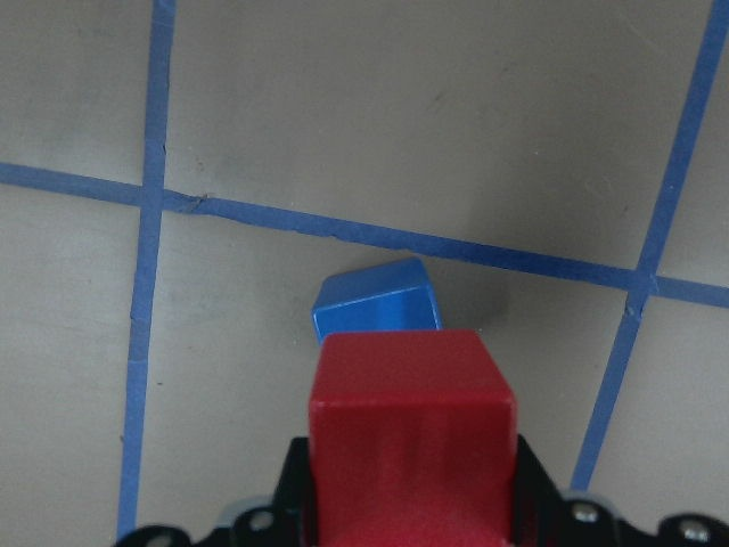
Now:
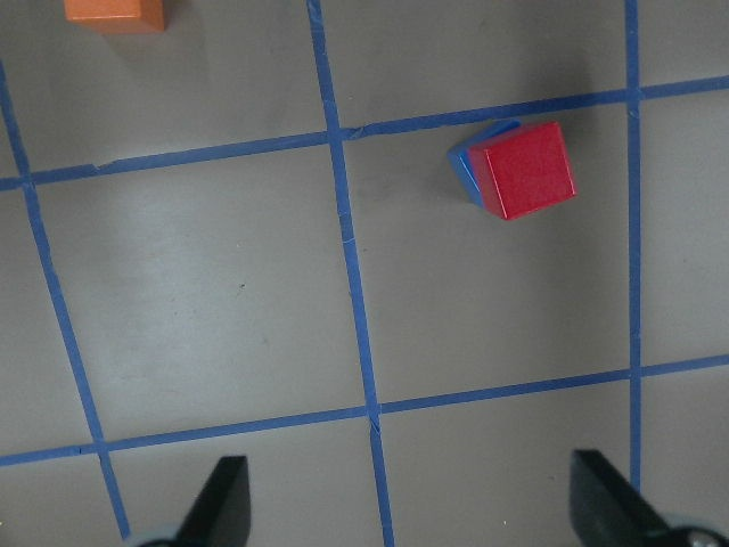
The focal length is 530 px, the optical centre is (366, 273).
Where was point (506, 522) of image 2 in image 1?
out of view
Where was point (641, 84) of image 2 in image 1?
[660, 272]
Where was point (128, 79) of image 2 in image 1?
out of view
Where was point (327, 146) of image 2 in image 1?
[137, 210]
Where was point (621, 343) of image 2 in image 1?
out of view
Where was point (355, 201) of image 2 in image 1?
[163, 306]
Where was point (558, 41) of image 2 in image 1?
[550, 166]
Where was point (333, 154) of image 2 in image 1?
[143, 225]
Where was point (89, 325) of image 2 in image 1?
out of view
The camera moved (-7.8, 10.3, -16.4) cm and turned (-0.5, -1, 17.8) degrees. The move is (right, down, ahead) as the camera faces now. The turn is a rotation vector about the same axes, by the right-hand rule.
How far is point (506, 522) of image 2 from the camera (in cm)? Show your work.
Match in image 1: out of view, so can't triangulate
Depth ≈ 50.9 cm
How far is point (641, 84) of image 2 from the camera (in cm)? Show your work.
Match in image 1: (660, 272)
Lens distortion: small
With the camera's turn undone = (660, 272) rotated by (0.5, 1, -17.8) degrees = (657, 175)
Parallax in y = 175 - 84 = 91 px
Pixels from centre = 175 - 273 = -98 px
Depth = (focal length × move down - pixels from centre × move ahead) / parallax = (530 × 10.3 - (-98) × (-16.4)) / 91 = (5459 - 1607.2) / 91 = 3851.8 / 91 = 42.3 cm
